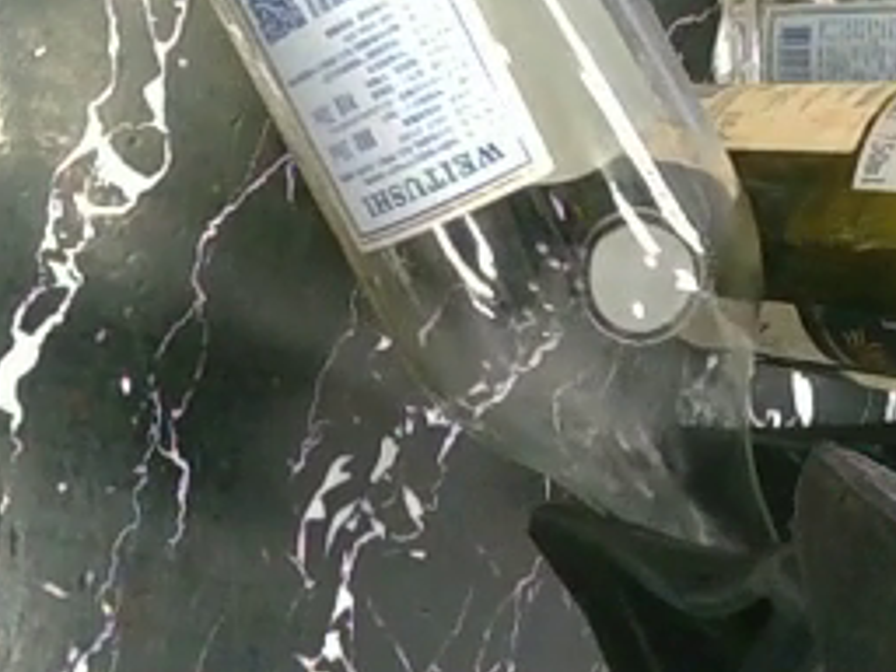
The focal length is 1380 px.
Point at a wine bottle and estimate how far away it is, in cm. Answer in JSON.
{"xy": [894, 190], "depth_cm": 32.1}
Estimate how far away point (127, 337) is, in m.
0.351
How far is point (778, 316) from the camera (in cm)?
35.0
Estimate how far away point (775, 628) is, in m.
0.261
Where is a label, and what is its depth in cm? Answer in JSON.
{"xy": [372, 33], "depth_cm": 26.3}
